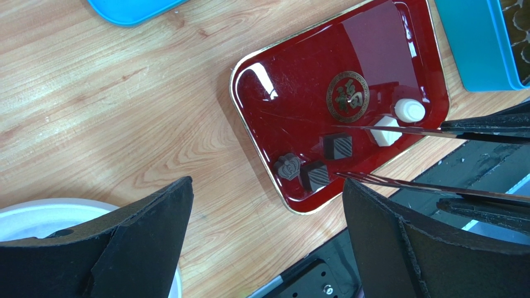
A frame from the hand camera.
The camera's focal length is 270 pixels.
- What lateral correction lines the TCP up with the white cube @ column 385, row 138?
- 5.1 inches right
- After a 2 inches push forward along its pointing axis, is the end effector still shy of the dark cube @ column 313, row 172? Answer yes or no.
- Yes
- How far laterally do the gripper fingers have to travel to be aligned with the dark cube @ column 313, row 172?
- 1.8 inches right
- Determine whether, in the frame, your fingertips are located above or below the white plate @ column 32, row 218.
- Above
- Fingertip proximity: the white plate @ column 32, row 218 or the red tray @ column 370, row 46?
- The white plate
